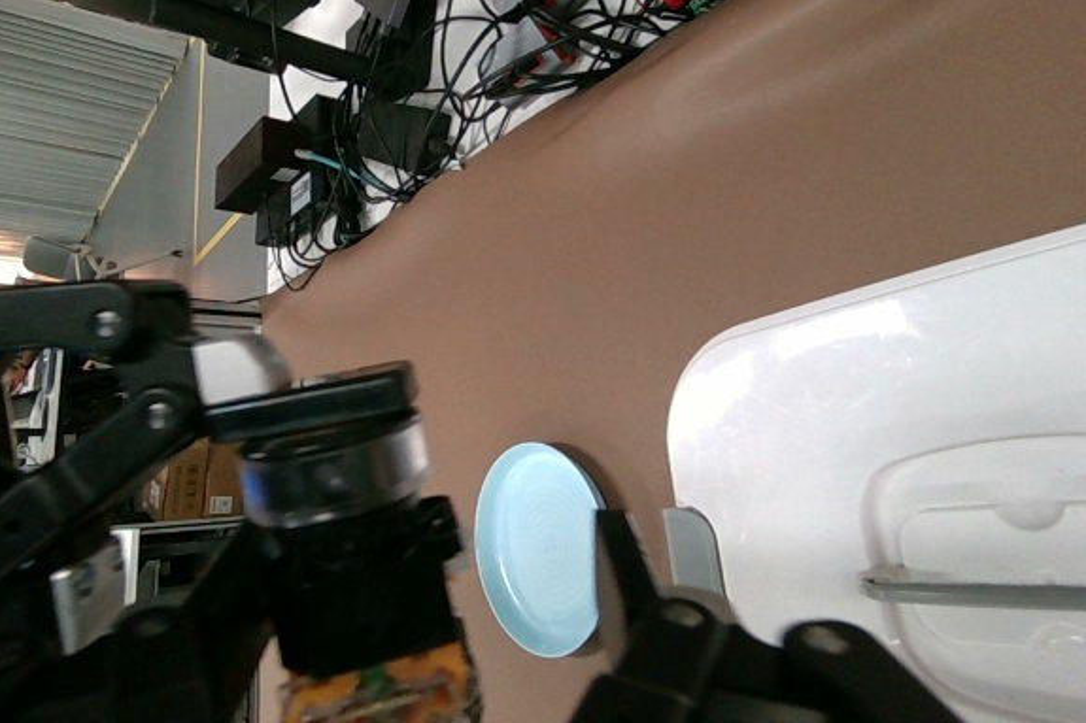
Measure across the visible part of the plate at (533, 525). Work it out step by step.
Physical size ≈ 18.2 cm
Opposite edges: (532, 651), (542, 444)
Size in the image = √((542 - 532)² + (651 - 444)²) = 207 px
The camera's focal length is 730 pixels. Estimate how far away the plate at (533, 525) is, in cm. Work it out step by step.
Distance = focal length × physical size / size in the image = 730 × 18.2 / 207 = 64.2 cm
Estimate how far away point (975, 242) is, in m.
0.422
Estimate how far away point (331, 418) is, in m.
0.136
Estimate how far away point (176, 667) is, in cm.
9.9
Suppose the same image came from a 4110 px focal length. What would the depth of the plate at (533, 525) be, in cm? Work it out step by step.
Distance = focal length × physical size / size in the image = 4110 × 18.2 / 207 = 361.4 cm
